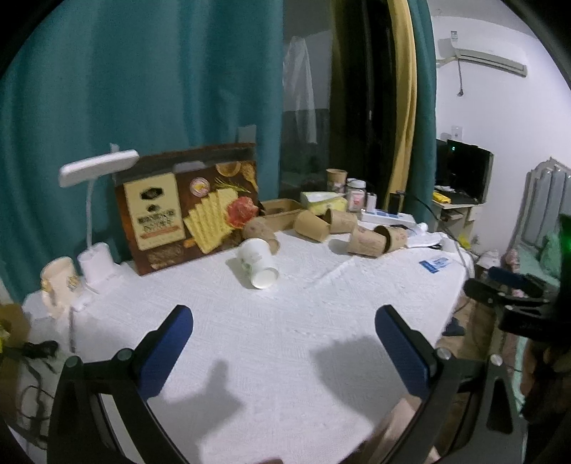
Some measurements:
Input: the white paper cup @ (254,255), width
Use cm. No need to be exact.
Output: About 6 cm.
Input: What's the camera depth reading for the white desk lamp @ (98,265)? Use cm. No need to be exact.
Output: Approximately 38 cm.
Input: Estimate depth: the white paper cup @ (254,255). Use cm. No need to be exact.
Output: Roughly 42 cm.
